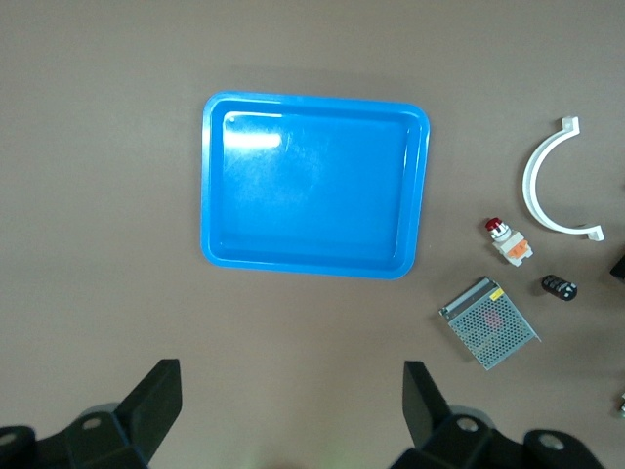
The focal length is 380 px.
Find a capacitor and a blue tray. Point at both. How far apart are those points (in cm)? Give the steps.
Capacitor: pixel (552, 283), depth ≈ 59.5 cm
Blue tray: pixel (313, 180), depth ≈ 59.6 cm
Offset across the image ≈ 41.1 cm
Depth offset = 59.6 − 59.5 = 0.1 cm
Total distance = √(offset across the image² + depth offset²) = √(41.1² + 0.1²) = 41.1 cm
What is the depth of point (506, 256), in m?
0.59
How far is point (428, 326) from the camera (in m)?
0.64
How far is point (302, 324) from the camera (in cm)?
64.2
